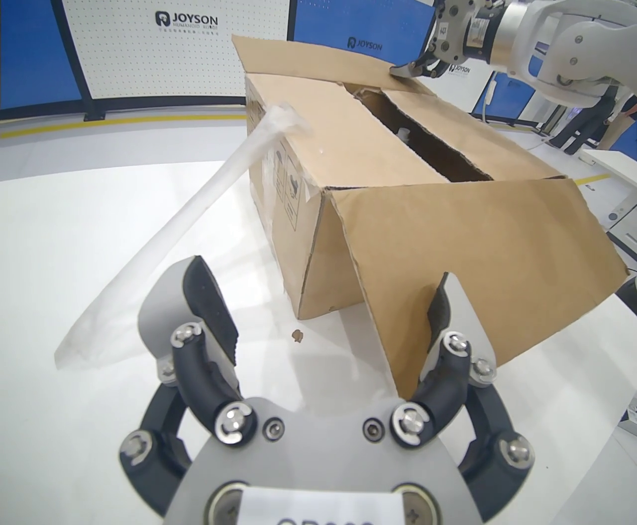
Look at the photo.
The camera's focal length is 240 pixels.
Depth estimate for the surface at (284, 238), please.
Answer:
228 millimetres.
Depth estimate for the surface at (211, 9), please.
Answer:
1470 millimetres.
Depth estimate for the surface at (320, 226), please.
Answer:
154 millimetres.
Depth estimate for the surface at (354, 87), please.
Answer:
300 millimetres.
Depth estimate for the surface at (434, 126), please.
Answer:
271 millimetres.
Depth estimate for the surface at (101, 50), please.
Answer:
1366 millimetres.
